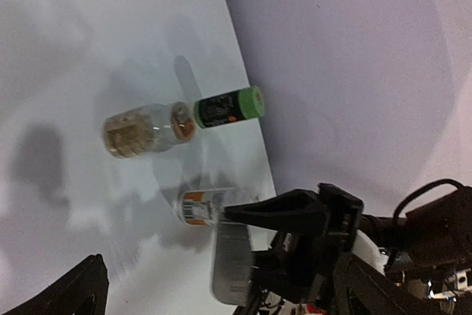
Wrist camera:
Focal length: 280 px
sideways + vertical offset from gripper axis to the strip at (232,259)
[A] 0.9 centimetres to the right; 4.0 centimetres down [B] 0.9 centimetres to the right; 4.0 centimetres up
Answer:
A
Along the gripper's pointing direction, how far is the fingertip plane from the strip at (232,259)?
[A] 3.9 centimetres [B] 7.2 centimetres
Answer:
A
